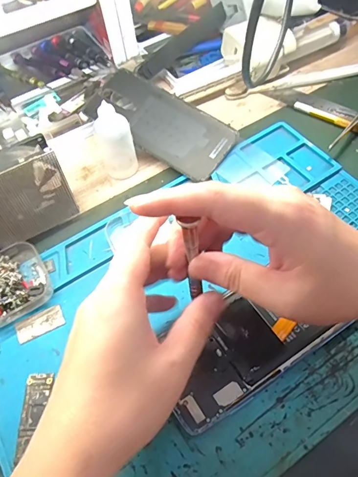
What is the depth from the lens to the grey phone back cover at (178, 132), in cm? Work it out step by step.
Opposite edges: (102, 87), (222, 161)
True size across the view ≈ 15.2 cm
Size in pixels = √((222 - 102)² + (161 - 87)²) = 141 px
Focal length ≈ 380 px
Depth = focal length × true size / size in pixels = 380 × 15.2 / 141 = 41.0 cm
